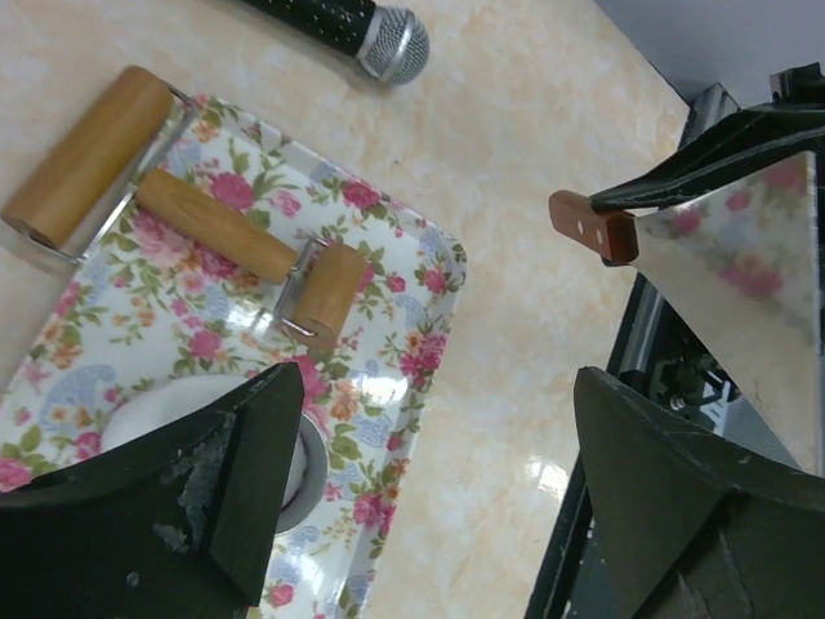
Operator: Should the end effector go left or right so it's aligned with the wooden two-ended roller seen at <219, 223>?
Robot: Left.
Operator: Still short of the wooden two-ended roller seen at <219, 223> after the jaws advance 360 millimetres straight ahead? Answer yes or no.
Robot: No.
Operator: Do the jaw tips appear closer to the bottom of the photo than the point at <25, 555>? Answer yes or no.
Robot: No.
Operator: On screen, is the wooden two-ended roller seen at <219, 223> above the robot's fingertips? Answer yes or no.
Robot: Yes.
